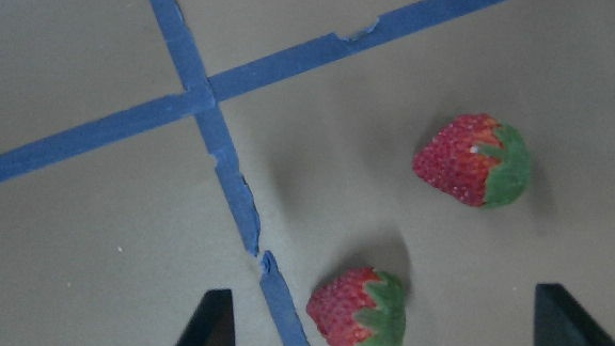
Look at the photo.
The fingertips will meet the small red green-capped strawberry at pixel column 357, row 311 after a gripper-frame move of 0.8 centimeters left, 0.6 centimeters down and 0.4 centimeters forward.
